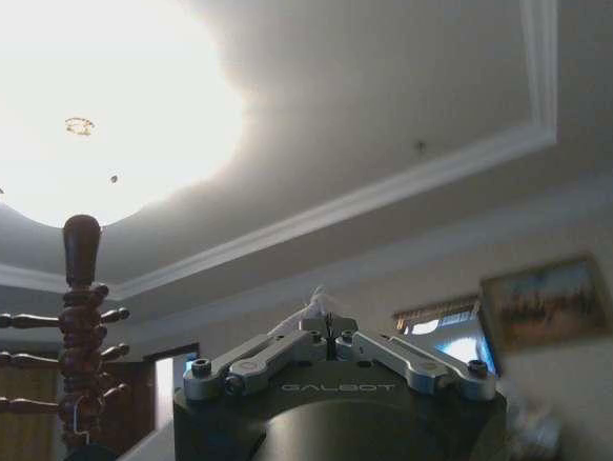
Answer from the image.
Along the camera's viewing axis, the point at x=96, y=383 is 908 millimeters out.
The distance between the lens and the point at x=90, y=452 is 830 millimeters.
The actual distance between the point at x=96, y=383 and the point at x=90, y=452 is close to 139 millimeters.
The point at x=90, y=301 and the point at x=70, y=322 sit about 61 millimeters from each other.
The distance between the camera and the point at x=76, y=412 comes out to 851 millimeters.
